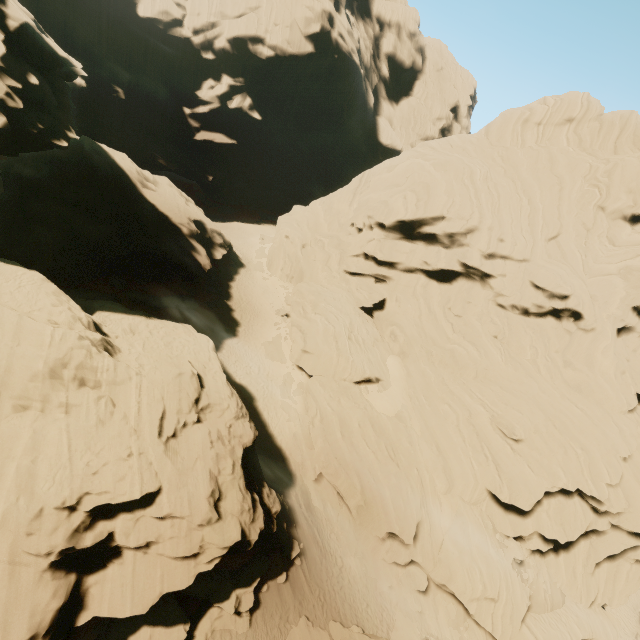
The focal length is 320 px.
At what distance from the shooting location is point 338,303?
34.3 metres

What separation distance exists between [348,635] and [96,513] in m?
14.4

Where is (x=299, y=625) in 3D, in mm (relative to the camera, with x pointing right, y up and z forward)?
(-1159, -17274, 18094)

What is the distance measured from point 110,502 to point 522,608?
30700mm

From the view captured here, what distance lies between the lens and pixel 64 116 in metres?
19.3

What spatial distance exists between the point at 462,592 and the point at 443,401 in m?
13.8

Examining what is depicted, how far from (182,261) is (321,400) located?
1865 cm

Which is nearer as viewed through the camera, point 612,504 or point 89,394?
point 89,394

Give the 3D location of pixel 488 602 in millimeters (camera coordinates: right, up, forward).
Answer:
(12555, -21050, 23844)

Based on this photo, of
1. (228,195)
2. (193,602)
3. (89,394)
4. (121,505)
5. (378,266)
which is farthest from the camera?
(228,195)

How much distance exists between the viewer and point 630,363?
3011cm

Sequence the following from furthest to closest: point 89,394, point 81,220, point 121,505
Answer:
point 81,220 → point 89,394 → point 121,505

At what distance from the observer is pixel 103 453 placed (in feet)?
44.0

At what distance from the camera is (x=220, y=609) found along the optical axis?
1602 centimetres

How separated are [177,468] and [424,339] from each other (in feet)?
85.6

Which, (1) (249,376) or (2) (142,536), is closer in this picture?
(2) (142,536)

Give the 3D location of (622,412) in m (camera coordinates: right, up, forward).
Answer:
(27.33, -8.36, 28.91)

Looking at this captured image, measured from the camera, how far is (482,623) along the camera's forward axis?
23.7m

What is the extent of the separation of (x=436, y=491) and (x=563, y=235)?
28773mm

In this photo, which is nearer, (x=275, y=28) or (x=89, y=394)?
(x=89, y=394)

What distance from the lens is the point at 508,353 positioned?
32219 millimetres

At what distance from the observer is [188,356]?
65.5 feet

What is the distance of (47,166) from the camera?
27.0m
